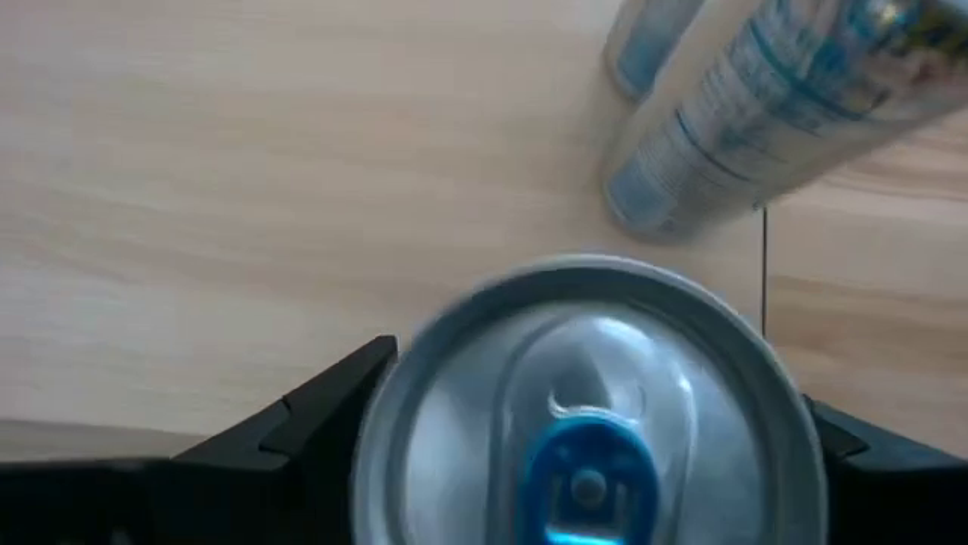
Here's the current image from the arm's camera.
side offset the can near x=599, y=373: Right: 0.003 meters.
